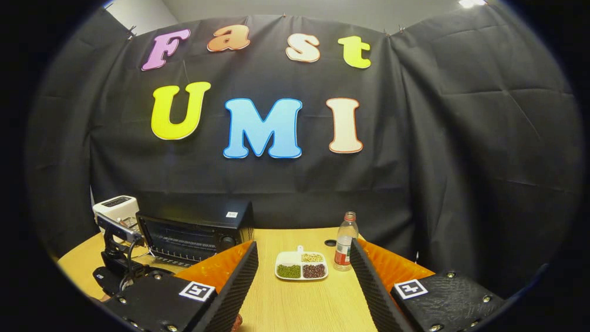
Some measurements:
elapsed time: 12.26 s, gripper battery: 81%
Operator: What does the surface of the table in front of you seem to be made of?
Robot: Wood or wood-effect laminate
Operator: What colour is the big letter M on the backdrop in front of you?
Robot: The letter M is blue.
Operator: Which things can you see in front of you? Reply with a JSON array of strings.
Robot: ["table", "divided dish of small foods", "bottle", "black oven-like appliance", "white appliance", "coloured letters", "dark curtain", "gripper fingers"]
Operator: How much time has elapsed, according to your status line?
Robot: The elapsed time is 12.26 s.
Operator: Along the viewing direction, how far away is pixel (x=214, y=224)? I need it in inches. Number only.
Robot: 16.7
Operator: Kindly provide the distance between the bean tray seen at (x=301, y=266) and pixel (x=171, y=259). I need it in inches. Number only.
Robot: 17.0
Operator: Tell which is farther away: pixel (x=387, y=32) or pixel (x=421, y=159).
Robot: pixel (x=387, y=32)
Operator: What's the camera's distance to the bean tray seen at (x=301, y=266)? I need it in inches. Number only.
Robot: 19.3
